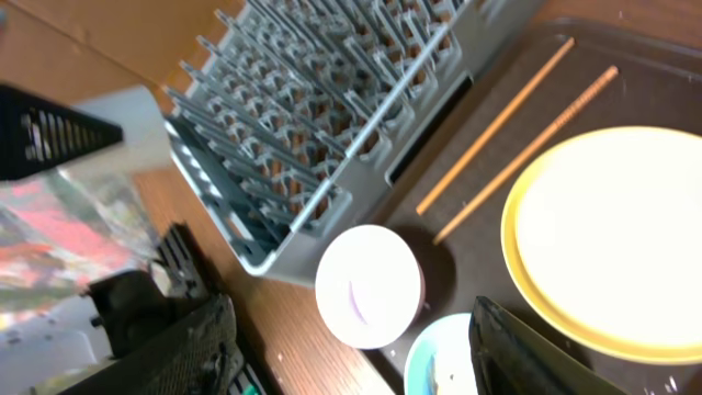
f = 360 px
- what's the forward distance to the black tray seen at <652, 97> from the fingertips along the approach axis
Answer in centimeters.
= 25.3
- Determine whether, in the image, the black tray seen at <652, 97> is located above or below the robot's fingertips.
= Above
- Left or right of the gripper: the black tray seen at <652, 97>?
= right
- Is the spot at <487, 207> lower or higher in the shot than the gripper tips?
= Higher
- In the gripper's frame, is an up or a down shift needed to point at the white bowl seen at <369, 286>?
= down
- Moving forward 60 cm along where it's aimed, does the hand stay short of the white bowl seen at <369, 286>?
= No
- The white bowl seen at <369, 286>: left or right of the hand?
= right
